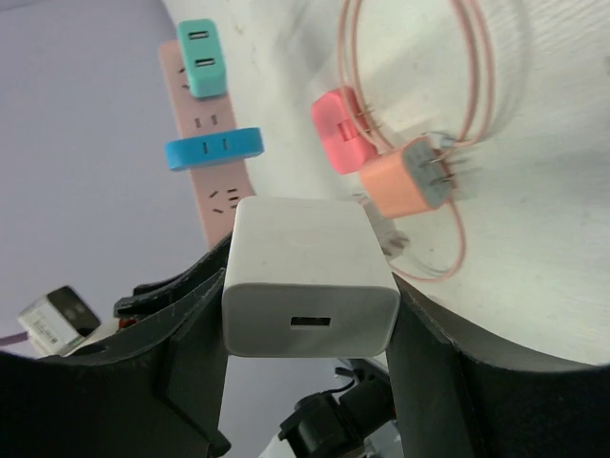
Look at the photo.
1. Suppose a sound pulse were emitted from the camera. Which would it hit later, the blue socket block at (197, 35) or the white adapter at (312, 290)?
the blue socket block
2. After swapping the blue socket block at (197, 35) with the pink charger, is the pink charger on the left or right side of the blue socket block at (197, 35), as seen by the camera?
left
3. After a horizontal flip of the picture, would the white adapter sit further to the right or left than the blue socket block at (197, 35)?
left
